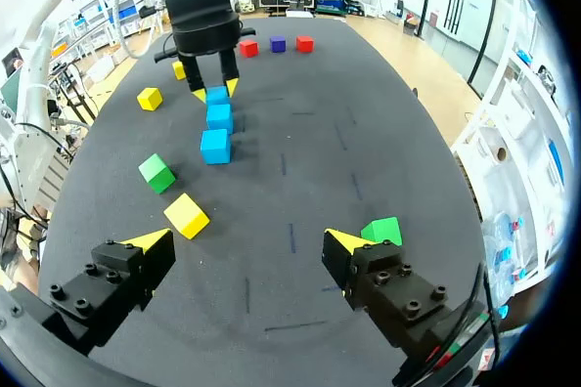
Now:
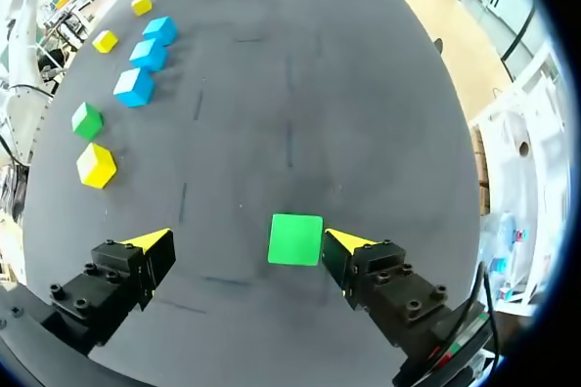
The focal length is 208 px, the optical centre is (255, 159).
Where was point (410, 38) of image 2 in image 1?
[403, 98]
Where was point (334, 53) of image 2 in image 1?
[362, 120]
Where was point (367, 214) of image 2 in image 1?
[409, 217]
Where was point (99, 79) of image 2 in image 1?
[152, 136]
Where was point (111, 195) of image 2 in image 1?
[206, 246]
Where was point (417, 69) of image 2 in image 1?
[412, 121]
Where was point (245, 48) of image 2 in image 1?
[303, 119]
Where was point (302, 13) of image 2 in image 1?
[331, 89]
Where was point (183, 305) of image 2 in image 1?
[305, 322]
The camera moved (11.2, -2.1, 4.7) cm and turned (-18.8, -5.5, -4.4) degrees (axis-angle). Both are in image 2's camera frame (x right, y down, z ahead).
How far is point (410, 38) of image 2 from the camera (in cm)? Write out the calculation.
Same point in image 1: (403, 98)
Lens distortion: too large to triangulate
Estimated depth ≈ 18.0 cm
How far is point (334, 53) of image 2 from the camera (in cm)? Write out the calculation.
Same point in image 1: (362, 120)
Lens distortion: too large to triangulate
Estimated depth ≈ 18.3 cm
